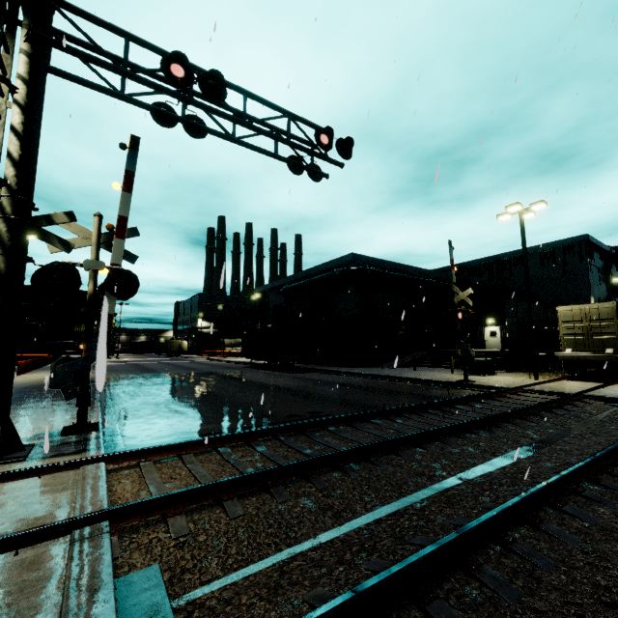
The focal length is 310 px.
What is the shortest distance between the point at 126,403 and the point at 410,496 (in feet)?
37.7

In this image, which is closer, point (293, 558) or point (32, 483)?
point (293, 558)

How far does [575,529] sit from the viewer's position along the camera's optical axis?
135 inches

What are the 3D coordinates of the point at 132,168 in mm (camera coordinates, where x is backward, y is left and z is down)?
(-8195, 4674, -3726)

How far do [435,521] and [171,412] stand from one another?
899 centimetres

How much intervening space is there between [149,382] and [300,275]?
21157 mm

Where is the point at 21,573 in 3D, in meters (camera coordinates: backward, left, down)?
(-2.61, 2.42, 2.23)

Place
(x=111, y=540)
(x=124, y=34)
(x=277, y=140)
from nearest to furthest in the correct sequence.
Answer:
1. (x=111, y=540)
2. (x=124, y=34)
3. (x=277, y=140)

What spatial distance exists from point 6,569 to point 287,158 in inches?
401

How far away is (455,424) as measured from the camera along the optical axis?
7.11m

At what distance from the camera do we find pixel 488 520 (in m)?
3.20

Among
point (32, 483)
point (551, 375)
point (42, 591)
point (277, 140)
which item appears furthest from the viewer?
point (551, 375)

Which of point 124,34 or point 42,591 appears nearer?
point 42,591

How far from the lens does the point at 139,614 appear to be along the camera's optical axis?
2424 mm

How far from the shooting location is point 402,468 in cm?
525

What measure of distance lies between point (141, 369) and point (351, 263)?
76.2ft

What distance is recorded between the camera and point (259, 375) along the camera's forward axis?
23719mm

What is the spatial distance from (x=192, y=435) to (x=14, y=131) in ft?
23.5

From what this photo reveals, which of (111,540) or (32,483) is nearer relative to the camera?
(111,540)

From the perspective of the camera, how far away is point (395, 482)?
4.80 meters

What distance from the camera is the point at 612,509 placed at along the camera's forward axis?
12.7ft

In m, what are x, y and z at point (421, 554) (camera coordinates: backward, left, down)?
(-2.64, -0.96, 2.10)

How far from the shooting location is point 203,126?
833 cm
